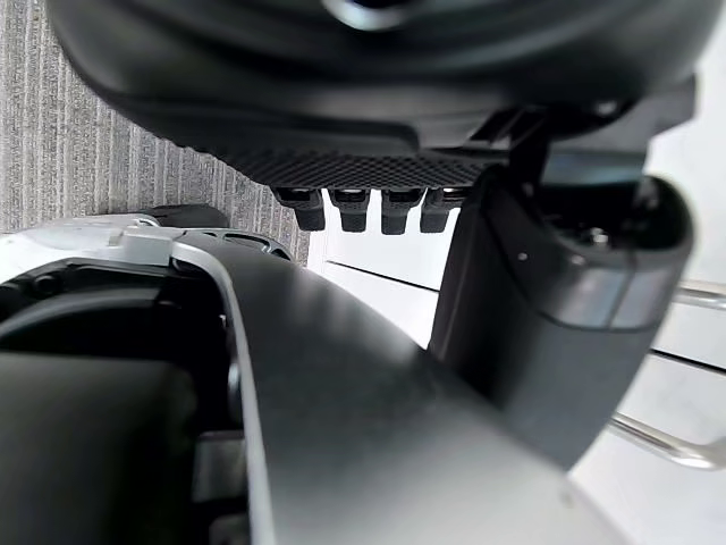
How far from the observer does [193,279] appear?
0.102 meters

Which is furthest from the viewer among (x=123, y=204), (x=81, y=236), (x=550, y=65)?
(x=123, y=204)

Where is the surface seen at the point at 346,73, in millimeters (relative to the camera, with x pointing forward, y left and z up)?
(45, 5, 29)

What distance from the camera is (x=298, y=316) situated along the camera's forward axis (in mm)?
67

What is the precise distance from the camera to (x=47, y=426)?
45 millimetres

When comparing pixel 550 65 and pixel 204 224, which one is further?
pixel 204 224

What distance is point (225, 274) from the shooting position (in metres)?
0.079

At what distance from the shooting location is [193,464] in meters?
0.050

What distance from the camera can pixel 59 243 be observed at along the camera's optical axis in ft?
0.508

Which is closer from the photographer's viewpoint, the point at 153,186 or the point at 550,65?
the point at 550,65

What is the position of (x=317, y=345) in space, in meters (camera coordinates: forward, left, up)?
(0.060, 0.012, -0.010)

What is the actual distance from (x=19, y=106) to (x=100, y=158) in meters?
0.104

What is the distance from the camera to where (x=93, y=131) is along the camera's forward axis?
0.468 m

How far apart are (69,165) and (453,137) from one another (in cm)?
62.2

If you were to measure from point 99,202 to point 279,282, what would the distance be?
58.0 centimetres

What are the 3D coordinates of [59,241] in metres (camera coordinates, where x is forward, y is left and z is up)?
(0.156, 0.151, 0.023)

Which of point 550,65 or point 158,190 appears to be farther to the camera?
point 158,190

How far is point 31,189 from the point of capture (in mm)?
448

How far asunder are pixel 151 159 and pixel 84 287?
20.29 inches

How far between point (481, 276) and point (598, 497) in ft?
0.613

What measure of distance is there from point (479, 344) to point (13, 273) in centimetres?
19.5

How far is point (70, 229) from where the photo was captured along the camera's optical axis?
166 millimetres

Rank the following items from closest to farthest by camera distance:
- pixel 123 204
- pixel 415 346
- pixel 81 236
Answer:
pixel 415 346 < pixel 81 236 < pixel 123 204
